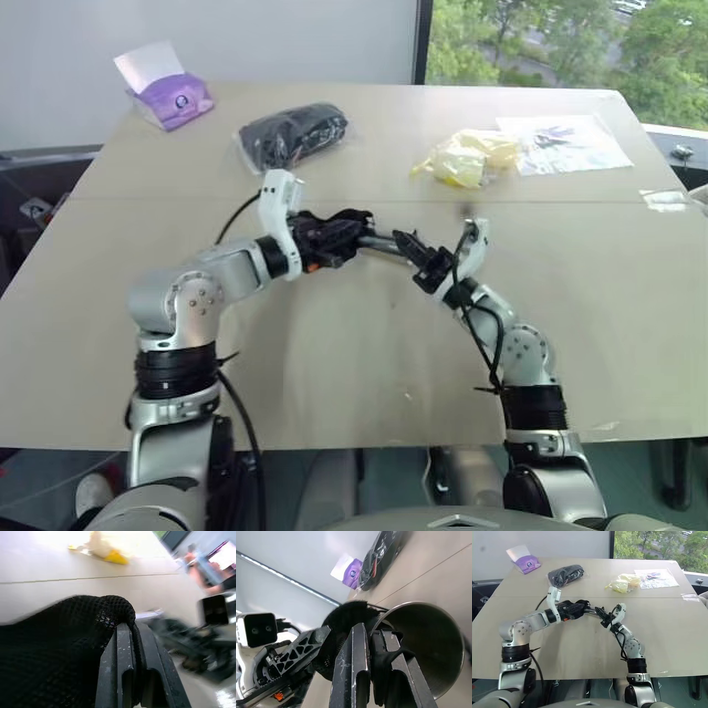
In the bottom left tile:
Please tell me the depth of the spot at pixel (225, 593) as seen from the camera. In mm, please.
Measured from the camera, the spot at pixel (225, 593) is 158 mm away.

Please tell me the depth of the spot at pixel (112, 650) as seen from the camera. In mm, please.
Measured from the camera, the spot at pixel (112, 650) is 64 mm away.

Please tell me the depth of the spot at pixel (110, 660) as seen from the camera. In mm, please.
Measured from the camera, the spot at pixel (110, 660) is 59 mm away.

